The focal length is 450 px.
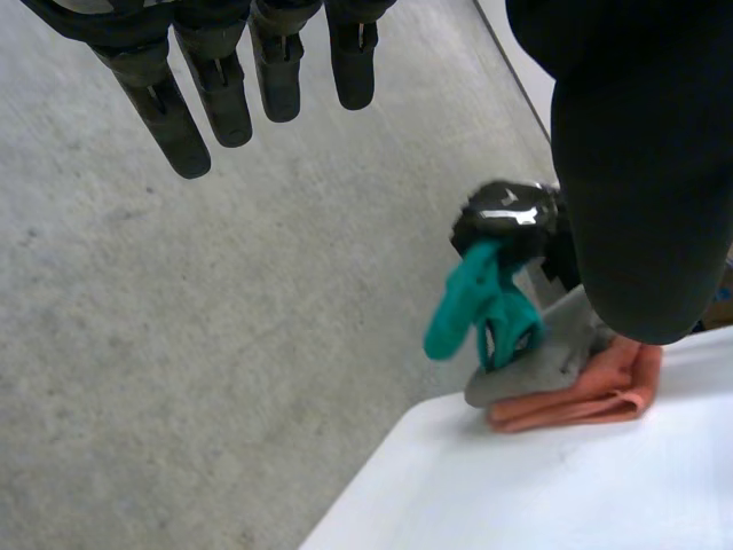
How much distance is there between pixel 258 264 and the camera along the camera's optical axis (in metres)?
0.814

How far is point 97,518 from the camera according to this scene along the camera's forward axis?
1.708 feet

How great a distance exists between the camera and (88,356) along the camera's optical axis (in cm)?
57.1

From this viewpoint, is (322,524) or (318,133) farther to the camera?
(318,133)

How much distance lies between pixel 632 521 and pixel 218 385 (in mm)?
546

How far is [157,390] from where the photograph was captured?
616 mm

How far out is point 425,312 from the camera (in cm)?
112.4

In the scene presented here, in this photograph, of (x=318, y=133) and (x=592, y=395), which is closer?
(x=592, y=395)

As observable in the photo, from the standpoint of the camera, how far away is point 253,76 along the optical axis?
98.2 centimetres

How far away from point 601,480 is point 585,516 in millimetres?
51

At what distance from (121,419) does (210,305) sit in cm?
21.1

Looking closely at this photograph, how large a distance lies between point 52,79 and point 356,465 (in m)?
0.793

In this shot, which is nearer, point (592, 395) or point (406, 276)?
point (592, 395)

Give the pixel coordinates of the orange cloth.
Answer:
(601, 389)

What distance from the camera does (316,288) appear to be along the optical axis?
894mm

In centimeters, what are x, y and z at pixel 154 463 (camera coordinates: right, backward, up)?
(-27.8, -58.1, -24.1)

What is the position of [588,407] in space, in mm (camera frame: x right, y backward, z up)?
(285, -577, -166)

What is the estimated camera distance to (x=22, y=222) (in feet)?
1.874

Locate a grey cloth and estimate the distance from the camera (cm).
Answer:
[537, 364], 60.4 cm
